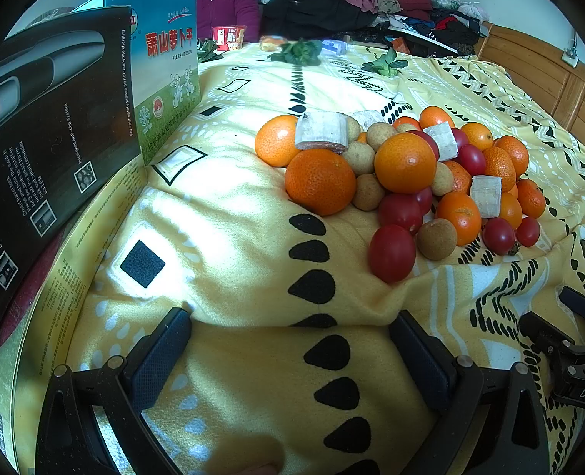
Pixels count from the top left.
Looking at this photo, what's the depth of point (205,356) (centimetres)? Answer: 7.6
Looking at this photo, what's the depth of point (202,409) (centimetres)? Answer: 6.1
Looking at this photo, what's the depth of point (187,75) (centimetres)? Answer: 20.1
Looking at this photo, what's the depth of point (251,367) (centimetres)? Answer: 7.4
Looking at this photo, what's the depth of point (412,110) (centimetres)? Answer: 24.1
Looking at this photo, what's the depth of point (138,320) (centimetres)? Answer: 7.9
